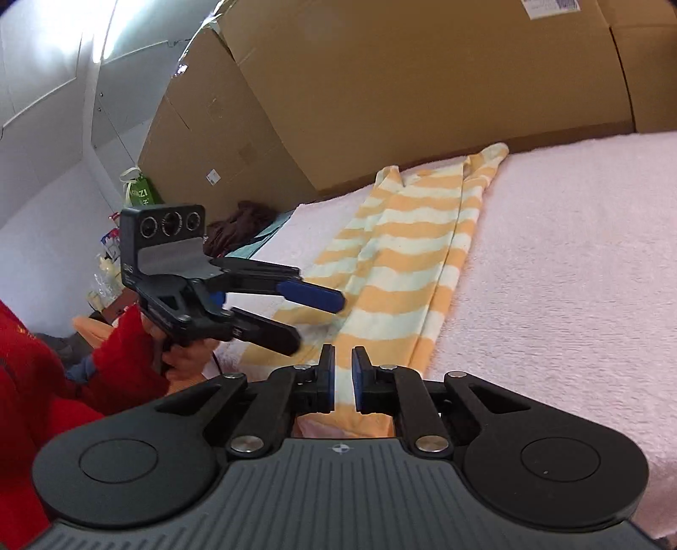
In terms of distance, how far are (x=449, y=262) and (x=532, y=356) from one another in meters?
0.113

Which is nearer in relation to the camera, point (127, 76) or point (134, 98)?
point (127, 76)

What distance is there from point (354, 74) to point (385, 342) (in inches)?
18.28

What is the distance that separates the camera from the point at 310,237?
527 mm

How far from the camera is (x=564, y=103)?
1.031 ft

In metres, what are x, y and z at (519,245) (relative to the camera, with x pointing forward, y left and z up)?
(0.232, -0.147, 0.027)

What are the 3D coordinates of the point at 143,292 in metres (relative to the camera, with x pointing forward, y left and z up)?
(0.204, 0.150, -0.011)

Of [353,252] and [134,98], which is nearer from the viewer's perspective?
[353,252]

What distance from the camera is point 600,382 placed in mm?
110

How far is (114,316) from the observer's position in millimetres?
1277

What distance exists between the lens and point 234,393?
83mm

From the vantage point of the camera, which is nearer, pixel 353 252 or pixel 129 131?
pixel 353 252

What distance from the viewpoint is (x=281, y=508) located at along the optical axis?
0.037 m

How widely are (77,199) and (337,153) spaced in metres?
2.581

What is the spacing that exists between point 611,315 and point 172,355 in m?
0.346

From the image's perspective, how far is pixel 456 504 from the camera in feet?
0.120

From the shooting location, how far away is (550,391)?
125 millimetres
